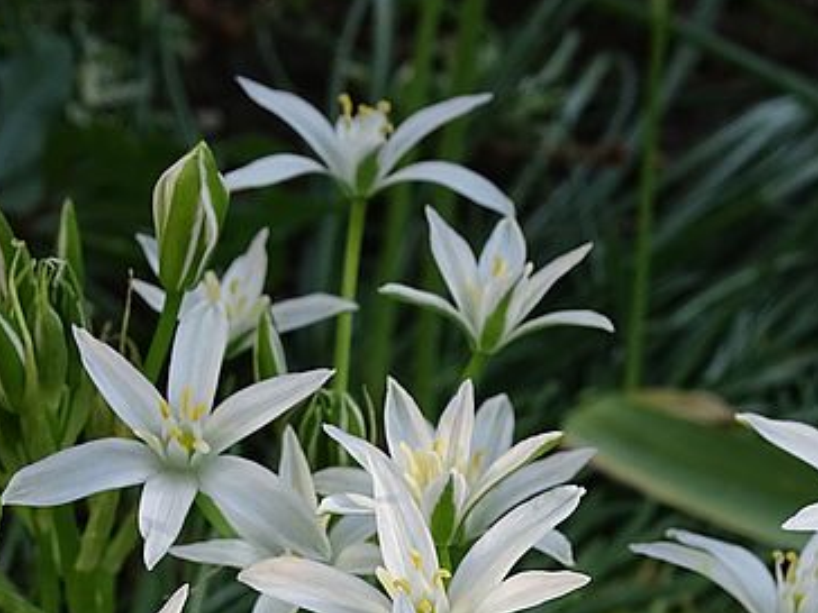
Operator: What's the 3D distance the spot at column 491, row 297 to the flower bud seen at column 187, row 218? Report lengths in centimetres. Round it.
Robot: 5 centimetres
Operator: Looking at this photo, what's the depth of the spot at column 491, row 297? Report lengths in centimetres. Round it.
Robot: 38 centimetres
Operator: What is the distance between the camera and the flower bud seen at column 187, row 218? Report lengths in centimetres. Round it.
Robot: 35 centimetres
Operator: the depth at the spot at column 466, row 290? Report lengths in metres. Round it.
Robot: 0.38 metres
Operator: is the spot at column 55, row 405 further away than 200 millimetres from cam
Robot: yes
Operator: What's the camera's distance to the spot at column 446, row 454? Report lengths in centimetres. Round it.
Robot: 34 centimetres
